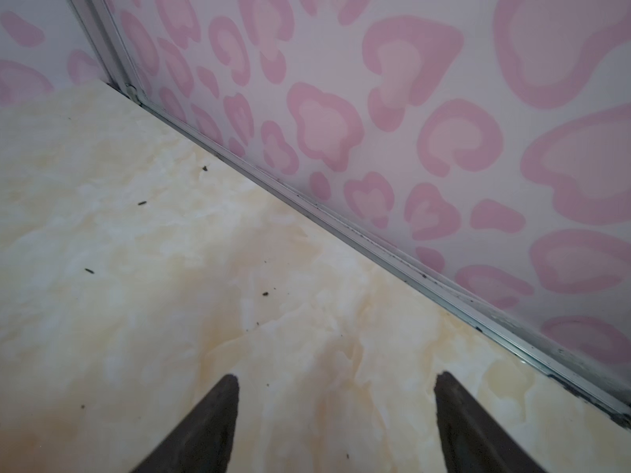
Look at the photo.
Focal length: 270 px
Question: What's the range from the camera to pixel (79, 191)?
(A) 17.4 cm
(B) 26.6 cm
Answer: B

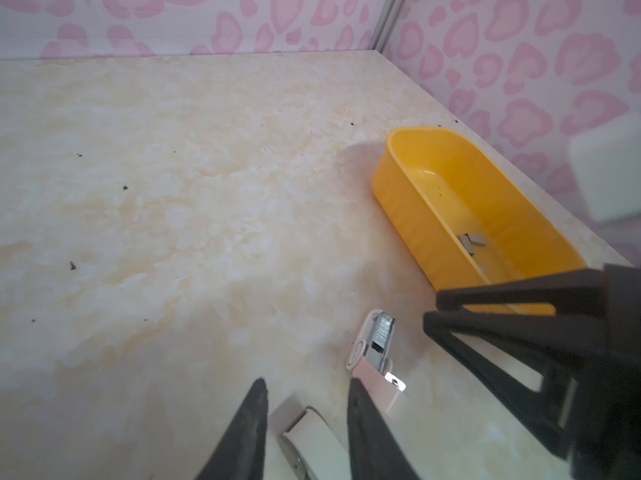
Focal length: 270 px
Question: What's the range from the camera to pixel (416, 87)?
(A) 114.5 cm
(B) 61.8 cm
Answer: B

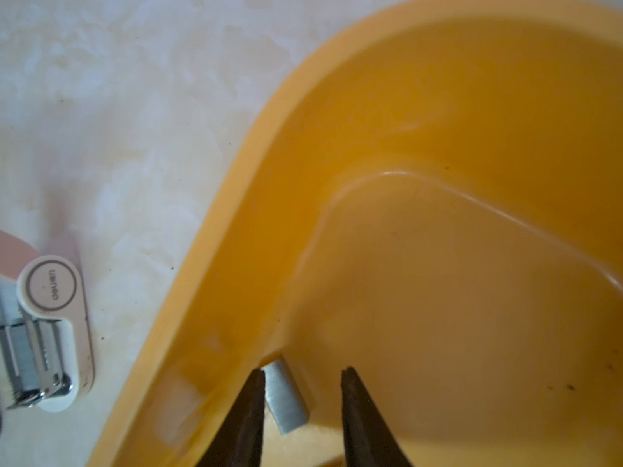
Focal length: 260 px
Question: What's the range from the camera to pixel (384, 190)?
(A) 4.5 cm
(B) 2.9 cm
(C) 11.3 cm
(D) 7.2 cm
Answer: C

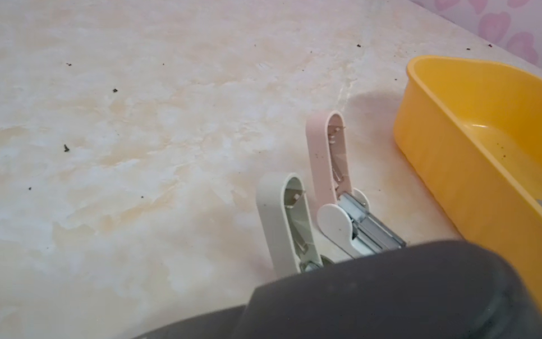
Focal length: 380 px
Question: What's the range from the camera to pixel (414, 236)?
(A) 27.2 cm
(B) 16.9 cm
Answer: A

